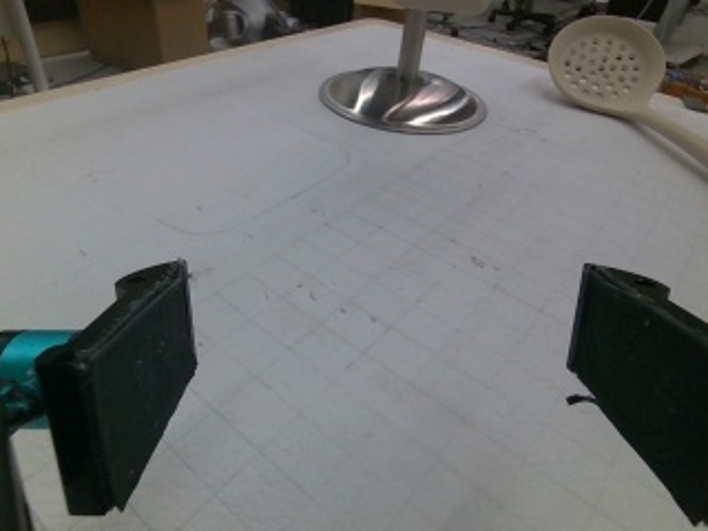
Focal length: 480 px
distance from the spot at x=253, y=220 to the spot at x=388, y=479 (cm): 15.9
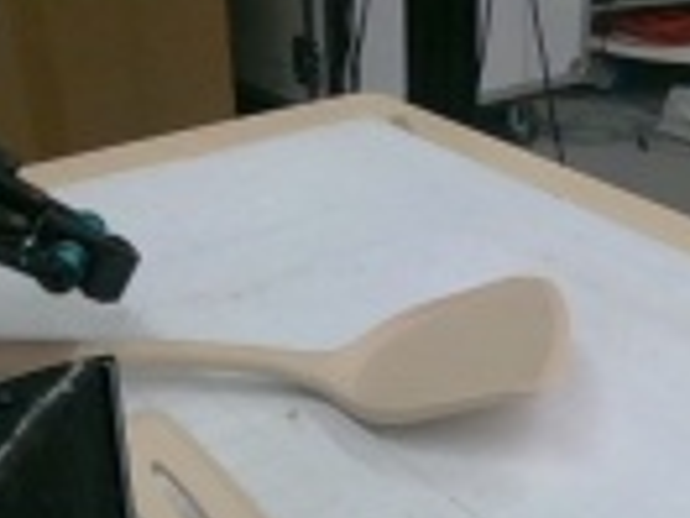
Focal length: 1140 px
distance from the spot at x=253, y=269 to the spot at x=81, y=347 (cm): 10.6
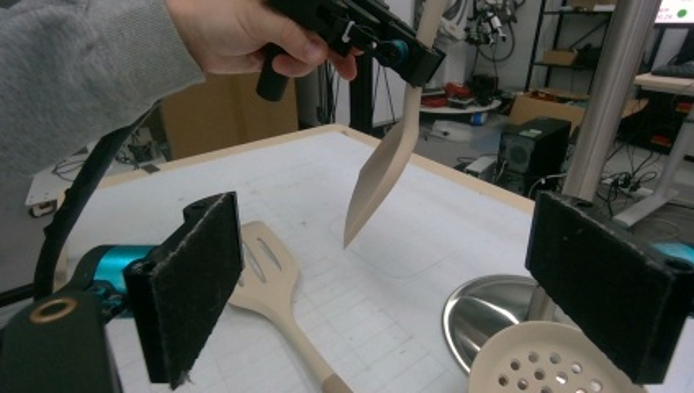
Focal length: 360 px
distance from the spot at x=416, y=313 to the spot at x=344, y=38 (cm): 24.0
